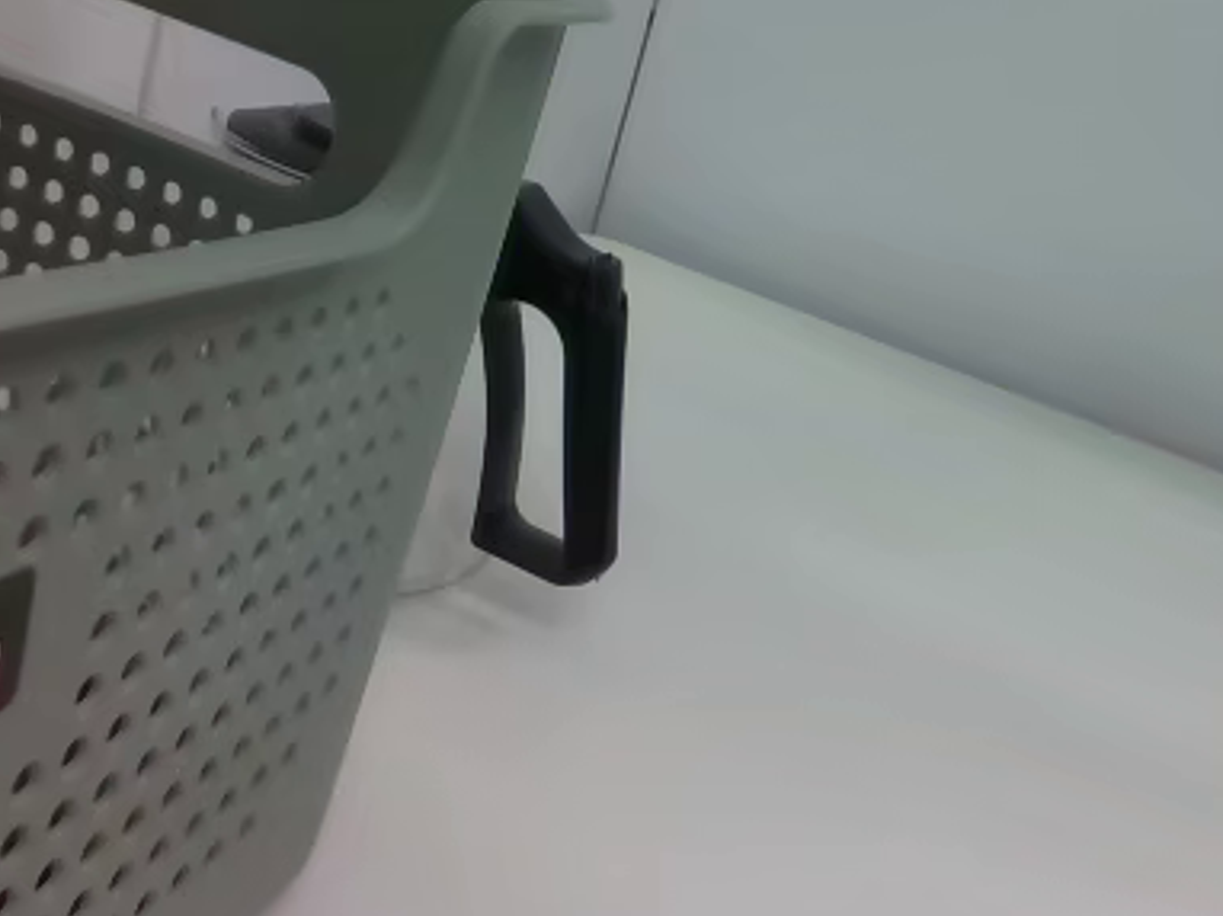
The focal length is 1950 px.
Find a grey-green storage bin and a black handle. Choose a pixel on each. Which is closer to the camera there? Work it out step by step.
Grey-green storage bin: pixel (116, 385), depth ≈ 26.4 cm
Black handle: pixel (552, 273), depth ≈ 51.0 cm
Depths: 26.4 < 51.0
Closer: grey-green storage bin
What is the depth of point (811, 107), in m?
0.949
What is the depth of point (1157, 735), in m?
0.592
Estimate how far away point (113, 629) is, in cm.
28.6
